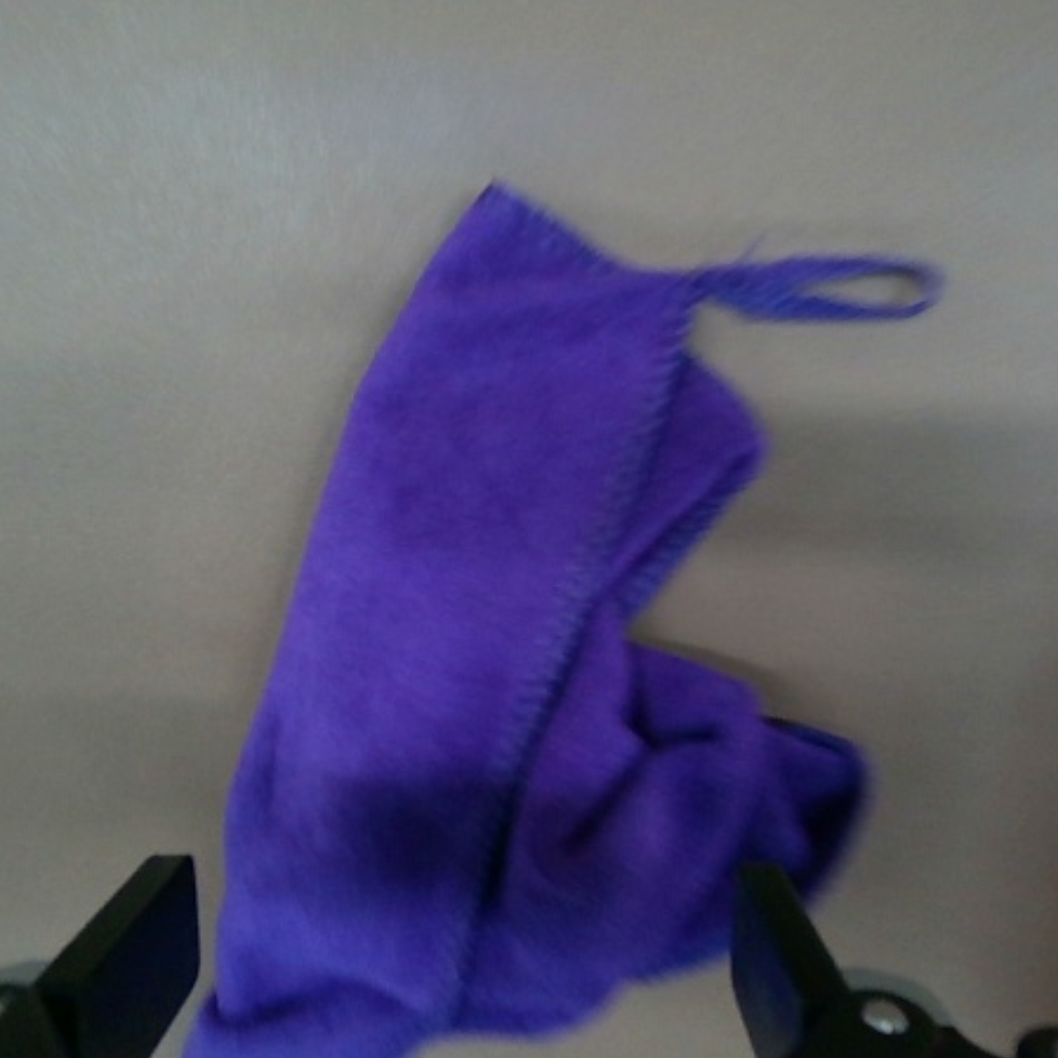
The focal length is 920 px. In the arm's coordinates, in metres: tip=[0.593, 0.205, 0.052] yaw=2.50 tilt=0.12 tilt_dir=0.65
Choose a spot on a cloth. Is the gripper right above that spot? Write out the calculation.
Cloth: pixel (498, 804)
Where the gripper would land: (482, 818)
Offset right in the image ≈ 0.003 m
Offset up in the image ≈ 0.003 m
Image right, in the arm's axes = (cos(yaw), sin(yaw)) = (cos(2.50), sin(2.50)) = (-0.801, 0.598)
Image up, in the arm's axes = (-sin(yaw), cos(yaw)) = (-0.598, -0.801)
Move = offset right · image right + offset up · image up = 0.003 · (-0.801, 0.598) + 0.003 · (-0.598, -0.801) = (-0.004, -0.001) m
Goal = tip + move = (0.593, 0.205) + (-0.004, -0.001) = (0.589, 0.204) m
Distance to move = √((-0.004)² + (-0.001)²) = 0.004 m
Lined up (within 0.02 m)? 0.004 < 0.02, so yes
